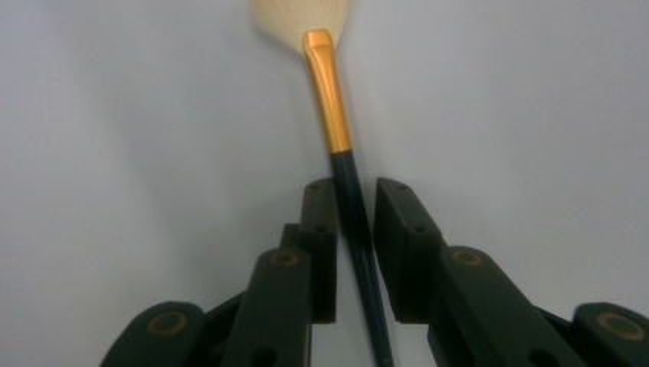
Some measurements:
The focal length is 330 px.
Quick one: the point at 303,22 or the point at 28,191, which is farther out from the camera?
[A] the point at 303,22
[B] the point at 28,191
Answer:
[B] the point at 28,191
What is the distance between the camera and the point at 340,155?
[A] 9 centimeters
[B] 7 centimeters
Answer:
[A] 9 centimeters
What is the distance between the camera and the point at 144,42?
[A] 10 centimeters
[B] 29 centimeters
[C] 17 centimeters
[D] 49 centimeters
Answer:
[A] 10 centimeters
